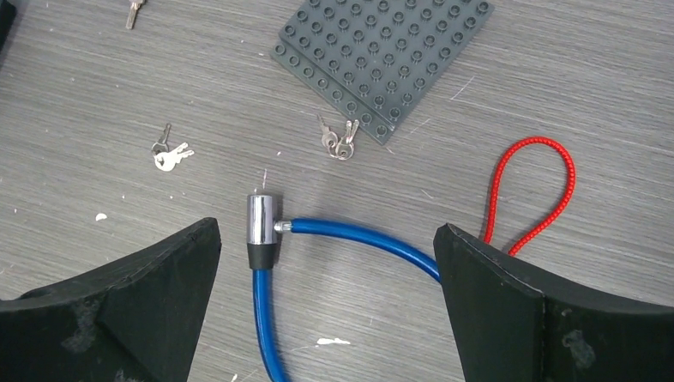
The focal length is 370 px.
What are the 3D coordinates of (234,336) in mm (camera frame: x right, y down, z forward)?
(-88, 124, 316)

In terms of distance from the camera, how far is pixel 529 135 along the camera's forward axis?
31.1cm

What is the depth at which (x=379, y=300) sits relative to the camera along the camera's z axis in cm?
31.0

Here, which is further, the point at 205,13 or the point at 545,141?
the point at 205,13

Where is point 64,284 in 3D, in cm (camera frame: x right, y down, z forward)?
(-5.9, 2.0, 8.0)

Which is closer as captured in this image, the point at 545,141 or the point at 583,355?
the point at 583,355

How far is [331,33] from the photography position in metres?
0.303

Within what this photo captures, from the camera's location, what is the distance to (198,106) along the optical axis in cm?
33.0

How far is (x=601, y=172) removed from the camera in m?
0.305

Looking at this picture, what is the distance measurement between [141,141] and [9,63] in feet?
0.504

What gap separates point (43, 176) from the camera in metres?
0.336

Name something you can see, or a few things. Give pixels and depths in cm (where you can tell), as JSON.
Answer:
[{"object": "grey studded plate", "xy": [384, 52], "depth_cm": 30.4}, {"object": "blue cable lock", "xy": [264, 323]}]

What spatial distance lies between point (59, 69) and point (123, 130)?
0.089 meters

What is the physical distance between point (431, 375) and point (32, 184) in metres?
0.393

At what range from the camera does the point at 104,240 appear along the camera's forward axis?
328 millimetres

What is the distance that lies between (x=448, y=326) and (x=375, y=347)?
6.3 cm

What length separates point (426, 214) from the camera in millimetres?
312
